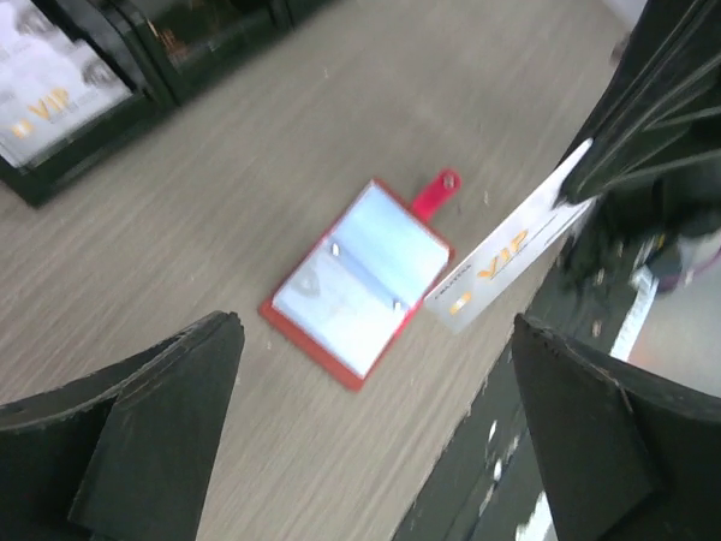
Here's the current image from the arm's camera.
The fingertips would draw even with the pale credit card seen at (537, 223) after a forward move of 2.1 inches.
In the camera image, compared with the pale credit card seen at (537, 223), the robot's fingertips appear lower.
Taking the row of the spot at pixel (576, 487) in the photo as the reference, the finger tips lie above it.
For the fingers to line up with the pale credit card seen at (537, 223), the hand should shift 2.6 inches right.
